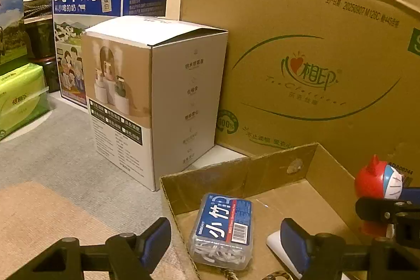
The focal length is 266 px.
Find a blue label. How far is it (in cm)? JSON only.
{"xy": [225, 228], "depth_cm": 23.5}
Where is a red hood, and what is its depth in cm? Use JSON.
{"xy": [374, 177], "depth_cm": 19.2}
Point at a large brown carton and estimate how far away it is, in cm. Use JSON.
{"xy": [340, 74], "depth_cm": 27.6}
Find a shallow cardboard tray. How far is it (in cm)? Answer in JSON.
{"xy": [244, 171], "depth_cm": 29.6}
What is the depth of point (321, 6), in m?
0.244
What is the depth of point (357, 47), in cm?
25.0
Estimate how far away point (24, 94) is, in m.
0.359
